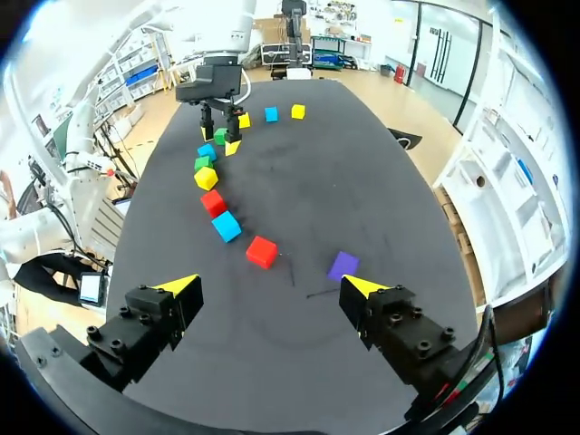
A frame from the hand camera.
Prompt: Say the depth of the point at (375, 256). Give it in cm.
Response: Around 26 cm.

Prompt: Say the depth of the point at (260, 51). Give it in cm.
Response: Around 293 cm.

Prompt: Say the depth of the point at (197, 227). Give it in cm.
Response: Around 30 cm.

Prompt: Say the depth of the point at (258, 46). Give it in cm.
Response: Around 284 cm.

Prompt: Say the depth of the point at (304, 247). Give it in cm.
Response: Around 28 cm.

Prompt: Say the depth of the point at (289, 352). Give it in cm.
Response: Around 19 cm.

